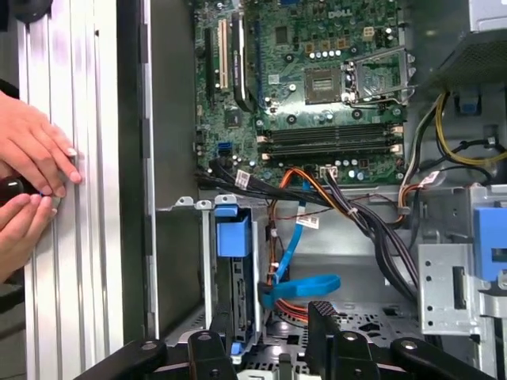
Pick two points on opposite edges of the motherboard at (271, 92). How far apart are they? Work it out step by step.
Physical size ≈ 24.9 cm
Opposite edges: (196, 92), (409, 92)
Apparent size = 409 - 196 = 213 px
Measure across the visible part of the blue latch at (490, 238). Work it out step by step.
Physical size ≈ 4.5 cm
Opposite edges: (490, 208), (490, 280)
Apparent size = 280 - 208 = 72 px
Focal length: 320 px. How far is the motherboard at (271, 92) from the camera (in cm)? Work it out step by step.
Depth = focal length × physical size / apparent size = 320 × 24.9 / 213 = 37.4 cm
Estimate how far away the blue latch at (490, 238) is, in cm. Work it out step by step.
Depth = focal length × physical size / apparent size = 320 × 4.5 / 72 = 20.0 cm
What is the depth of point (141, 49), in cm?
25.0
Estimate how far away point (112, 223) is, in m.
0.445
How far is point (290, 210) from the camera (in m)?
0.336
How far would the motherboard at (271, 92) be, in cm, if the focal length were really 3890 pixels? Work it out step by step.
Depth = focal length × physical size / apparent size = 3890 × 24.9 / 213 = 454.7 cm
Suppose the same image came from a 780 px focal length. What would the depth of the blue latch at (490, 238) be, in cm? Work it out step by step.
Depth = focal length × physical size / apparent size = 780 × 4.5 / 72 = 48.8 cm
